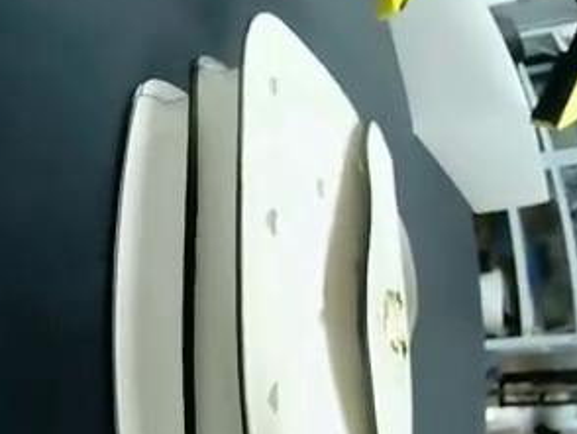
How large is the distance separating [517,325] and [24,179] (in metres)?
2.678

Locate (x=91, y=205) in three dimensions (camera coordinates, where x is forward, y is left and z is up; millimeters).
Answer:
(130, 65, 7)

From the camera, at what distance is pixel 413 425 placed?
305mm

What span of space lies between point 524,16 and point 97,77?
11.900 feet

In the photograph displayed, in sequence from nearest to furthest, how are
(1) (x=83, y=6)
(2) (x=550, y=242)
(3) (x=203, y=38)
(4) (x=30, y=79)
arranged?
(4) (x=30, y=79) → (1) (x=83, y=6) → (3) (x=203, y=38) → (2) (x=550, y=242)

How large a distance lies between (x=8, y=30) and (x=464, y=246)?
1.925 ft

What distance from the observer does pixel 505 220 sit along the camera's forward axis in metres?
2.651

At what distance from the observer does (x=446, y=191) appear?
1.785 feet

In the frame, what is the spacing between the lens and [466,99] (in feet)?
1.431

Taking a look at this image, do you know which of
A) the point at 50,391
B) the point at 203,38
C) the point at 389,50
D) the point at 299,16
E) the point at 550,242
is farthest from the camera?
the point at 550,242

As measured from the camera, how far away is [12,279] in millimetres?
101

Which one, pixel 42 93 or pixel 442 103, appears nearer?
pixel 42 93

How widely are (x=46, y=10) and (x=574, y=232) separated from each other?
2760mm

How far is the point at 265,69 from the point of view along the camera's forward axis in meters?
0.131

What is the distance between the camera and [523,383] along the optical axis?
7.573 feet

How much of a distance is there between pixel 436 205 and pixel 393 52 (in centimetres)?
20.5

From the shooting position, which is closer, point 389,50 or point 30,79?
point 30,79

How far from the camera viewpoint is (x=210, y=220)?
0.117m

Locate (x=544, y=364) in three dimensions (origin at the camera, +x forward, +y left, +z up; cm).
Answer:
(224.6, -171.4, -84.9)

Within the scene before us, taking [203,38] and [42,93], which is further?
[203,38]

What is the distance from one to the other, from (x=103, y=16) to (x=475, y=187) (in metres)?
0.579

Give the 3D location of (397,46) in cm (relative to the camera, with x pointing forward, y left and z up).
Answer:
(51.8, -14.3, 23.8)

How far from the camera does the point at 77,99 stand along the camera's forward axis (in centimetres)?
13.4
